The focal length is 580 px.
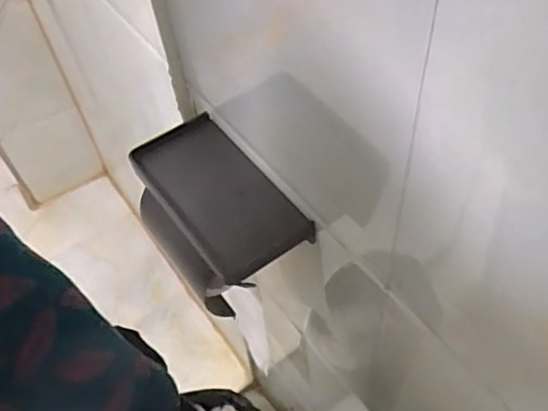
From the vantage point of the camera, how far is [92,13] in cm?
70.8

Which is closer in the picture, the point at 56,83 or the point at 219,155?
the point at 219,155

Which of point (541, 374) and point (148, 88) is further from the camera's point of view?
point (148, 88)

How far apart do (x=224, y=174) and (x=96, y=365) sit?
228 mm

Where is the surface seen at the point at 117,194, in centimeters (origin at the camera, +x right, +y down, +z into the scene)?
(-37.5, -2.7, 142.0)

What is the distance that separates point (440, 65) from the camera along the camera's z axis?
25.1cm

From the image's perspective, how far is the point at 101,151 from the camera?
1.35 metres

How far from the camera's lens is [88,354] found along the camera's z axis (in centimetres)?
31.5

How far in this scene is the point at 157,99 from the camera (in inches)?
26.18

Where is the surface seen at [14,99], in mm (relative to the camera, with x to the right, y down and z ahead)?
(-521, -214, 1198)

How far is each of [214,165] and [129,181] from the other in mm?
946

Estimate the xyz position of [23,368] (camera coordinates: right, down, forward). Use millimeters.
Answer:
(-123, 80, 293)

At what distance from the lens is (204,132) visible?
53.2 centimetres

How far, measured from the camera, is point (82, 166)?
1360 millimetres

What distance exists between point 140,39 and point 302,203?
0.26 m

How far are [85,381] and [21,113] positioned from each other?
3.445ft

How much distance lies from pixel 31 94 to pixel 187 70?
788 mm

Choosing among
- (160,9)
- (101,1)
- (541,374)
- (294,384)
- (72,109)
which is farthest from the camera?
(72,109)

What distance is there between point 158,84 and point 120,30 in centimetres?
7.4

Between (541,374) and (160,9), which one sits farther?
(160,9)

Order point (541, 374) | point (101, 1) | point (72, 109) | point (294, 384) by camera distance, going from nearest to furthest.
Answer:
point (541, 374), point (101, 1), point (294, 384), point (72, 109)

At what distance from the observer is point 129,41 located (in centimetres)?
64.0

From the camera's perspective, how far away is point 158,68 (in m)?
0.60
